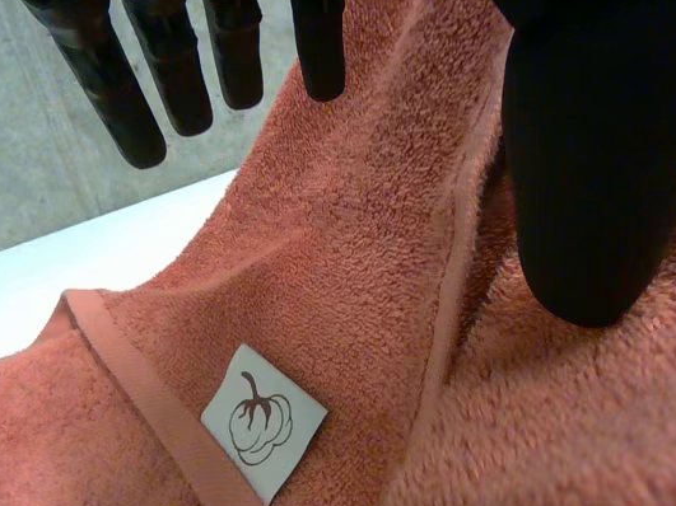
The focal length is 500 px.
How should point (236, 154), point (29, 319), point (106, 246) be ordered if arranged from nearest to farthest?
point (29, 319), point (106, 246), point (236, 154)

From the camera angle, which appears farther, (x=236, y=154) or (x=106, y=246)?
(x=236, y=154)

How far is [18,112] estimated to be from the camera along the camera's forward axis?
20.09 inches

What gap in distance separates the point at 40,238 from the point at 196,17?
1.056 ft

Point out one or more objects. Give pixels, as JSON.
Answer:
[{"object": "hem", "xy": [464, 237]}]

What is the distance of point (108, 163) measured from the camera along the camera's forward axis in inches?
22.77

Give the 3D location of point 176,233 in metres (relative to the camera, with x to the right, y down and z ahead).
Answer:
(-0.147, -0.018, 0.450)

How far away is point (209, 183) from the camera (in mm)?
620

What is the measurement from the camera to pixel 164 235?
1.476 ft

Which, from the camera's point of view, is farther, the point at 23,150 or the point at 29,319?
the point at 23,150

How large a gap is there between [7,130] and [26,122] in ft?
0.066

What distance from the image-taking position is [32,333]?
315 millimetres

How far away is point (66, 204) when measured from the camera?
56.0 cm

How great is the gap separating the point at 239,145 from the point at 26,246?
289 millimetres

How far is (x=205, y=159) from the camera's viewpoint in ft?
2.135

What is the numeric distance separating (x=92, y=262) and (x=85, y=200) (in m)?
0.184

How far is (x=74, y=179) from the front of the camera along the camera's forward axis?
55.9 cm

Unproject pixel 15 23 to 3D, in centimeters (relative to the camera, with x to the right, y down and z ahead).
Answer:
(-33.0, -23.5, 49.2)
